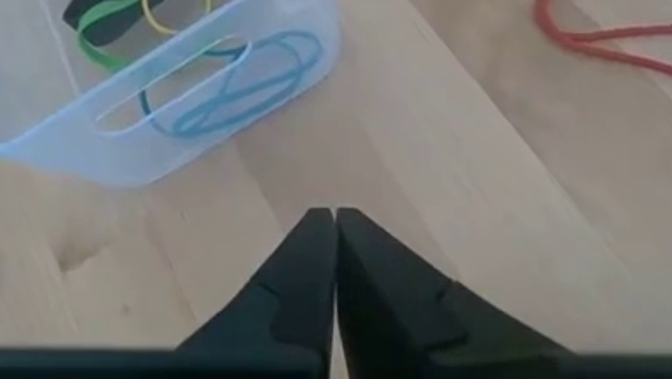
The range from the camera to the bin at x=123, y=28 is 9.9 inches.
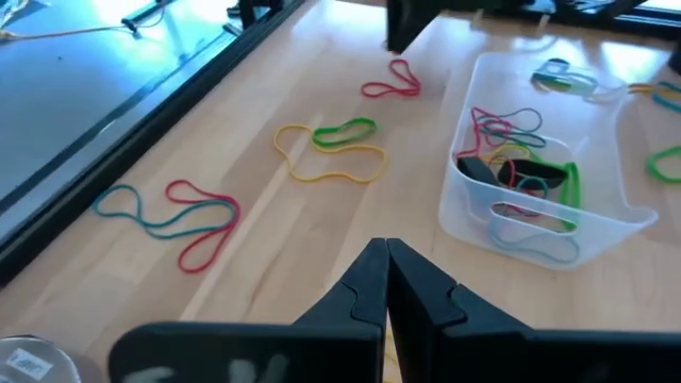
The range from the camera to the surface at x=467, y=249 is 11.8 inches.
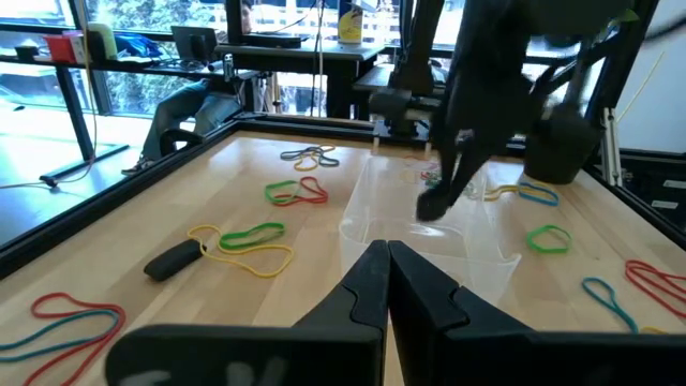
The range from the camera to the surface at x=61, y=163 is 111.9 inches.
